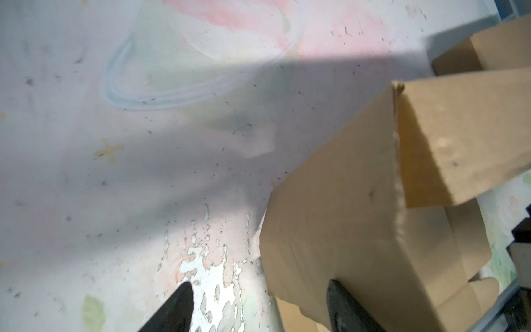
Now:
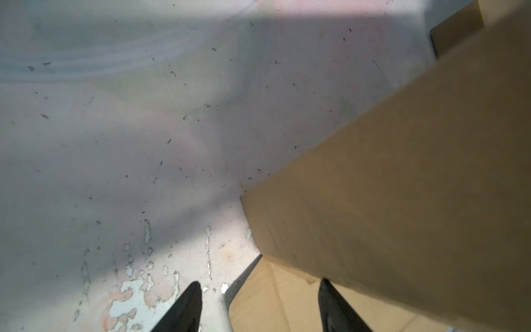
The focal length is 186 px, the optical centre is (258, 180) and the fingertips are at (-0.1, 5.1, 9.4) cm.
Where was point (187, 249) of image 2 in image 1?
[232, 228]
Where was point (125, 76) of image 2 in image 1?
[197, 105]
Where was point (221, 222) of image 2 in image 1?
[257, 210]
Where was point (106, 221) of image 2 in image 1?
[181, 202]
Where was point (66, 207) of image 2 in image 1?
[157, 191]
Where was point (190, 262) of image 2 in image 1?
[234, 238]
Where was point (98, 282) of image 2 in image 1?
[174, 245]
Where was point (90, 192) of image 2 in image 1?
[172, 182]
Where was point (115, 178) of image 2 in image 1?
[188, 174]
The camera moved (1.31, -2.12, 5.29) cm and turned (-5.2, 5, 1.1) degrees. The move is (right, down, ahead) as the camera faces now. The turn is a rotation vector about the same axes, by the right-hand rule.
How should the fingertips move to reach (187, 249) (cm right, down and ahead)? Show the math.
Match in image 1: (232, 228)
Lens distortion: small
With the camera's turn undone = (232, 228) rotated by (5.2, -5, -1.1) degrees = (217, 212)
Shift in y = 212 - 249 = -37 px
Pixels from centre = 212 - 180 = 32 px
Depth = (focal length * move down - pixels from centre * move ahead) / shift = (186 * (-2.12) - 32 * 5.29) / (-37) = (-394.32 - 169.28) / (-37) = -563.6 / (-37) = 15.2 cm
Right of the camera ≈ -5.8 cm
Down from the camera ≈ 5.2 cm
Offset = (right, down, depth) - fingertips = (-5.8, 5.2, 15.2) - (-0.1, 5.1, 9.4) = (-5.7, 0.1, 5.8) cm
Between the fingers? no
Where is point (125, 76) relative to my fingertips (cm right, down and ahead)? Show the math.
Match in image 1: (197, 105)
Lens distortion: small
With the camera's turn undone = (197, 105) rotated by (5.2, -5, -1.1) degrees = (174, 83)
Shift in x = 174 - 125 = 49 px
Pixels from centre = 174 - 258 = -84 px
Depth = (focal length * move right - pixels from centre * move ahead) / shift = (186 * 1.31 - (-84) * 5.29) / 49 = (243.66 - (-444.36)) / 49 = 688.02 / 49 = 14.0 cm
Right of the camera ≈ -10.0 cm
Down from the camera ≈ -7.4 cm
Offset = (right, down, depth) - fingertips = (-10.0, -7.4, 14.0) - (-0.1, 5.1, 9.4) = (-9.9, -12.5, 4.6) cm
Between the fingers? no
